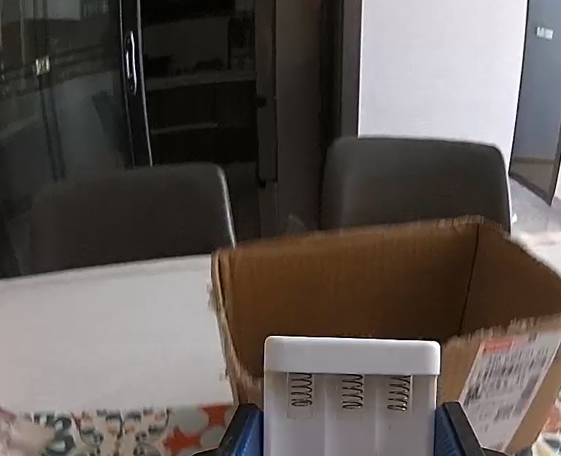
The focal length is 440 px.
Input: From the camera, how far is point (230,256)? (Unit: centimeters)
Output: 33.2 centimeters from the camera.
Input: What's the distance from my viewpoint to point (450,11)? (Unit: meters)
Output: Approximately 1.287 meters.
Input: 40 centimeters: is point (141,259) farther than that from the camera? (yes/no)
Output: Yes.
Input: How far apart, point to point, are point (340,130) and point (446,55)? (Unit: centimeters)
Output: About 45.3 centimeters.
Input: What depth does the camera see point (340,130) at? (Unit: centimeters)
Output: About 145.5 centimeters.
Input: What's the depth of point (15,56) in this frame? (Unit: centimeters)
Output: About 132.7 centimeters from the camera.
